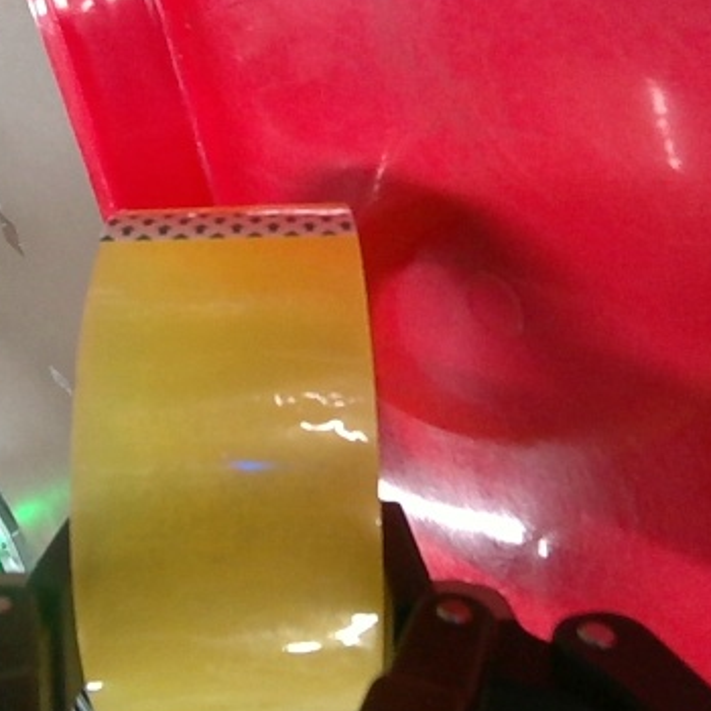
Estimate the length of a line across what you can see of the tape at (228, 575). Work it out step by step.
True size ≈ 4.7 cm
Opposite edges: (75, 479), (377, 467)
Apparent size = √((377 - 75)² + (479 - 467)²) = 302 px
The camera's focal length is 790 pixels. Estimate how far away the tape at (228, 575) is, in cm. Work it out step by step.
Depth = focal length × true size / apparent size = 790 × 4.7 / 302 = 12.3 cm
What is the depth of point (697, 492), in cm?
14.9
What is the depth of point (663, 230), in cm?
13.3
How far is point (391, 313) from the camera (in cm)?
20.4
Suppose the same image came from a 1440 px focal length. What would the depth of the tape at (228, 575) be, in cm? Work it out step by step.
Depth = focal length × true size / apparent size = 1440 × 4.7 / 302 = 22.4 cm
